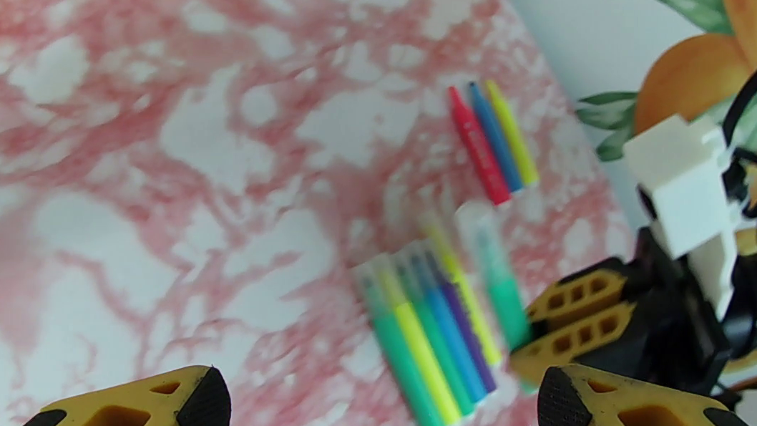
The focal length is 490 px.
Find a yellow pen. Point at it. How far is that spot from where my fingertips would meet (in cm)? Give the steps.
Where the fingertips would meet: pixel (355, 379), depth: about 9.2 cm
Yellow pen: pixel (503, 111), depth: about 48.0 cm
Ahead = object depth - fingertip depth = 48.0 - 9.2 = 38.8 cm
Right of the fingertips: about 12.9 cm
Down from the fingertips: about -9.1 cm
Total distance = sqrt(ahead^2 + right^2 + down^2) = sqrt(38.8^2 + 12.9^2 + (-9.1)^2) = 41.9 cm
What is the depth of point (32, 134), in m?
0.199
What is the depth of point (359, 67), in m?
0.383
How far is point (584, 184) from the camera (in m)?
0.582
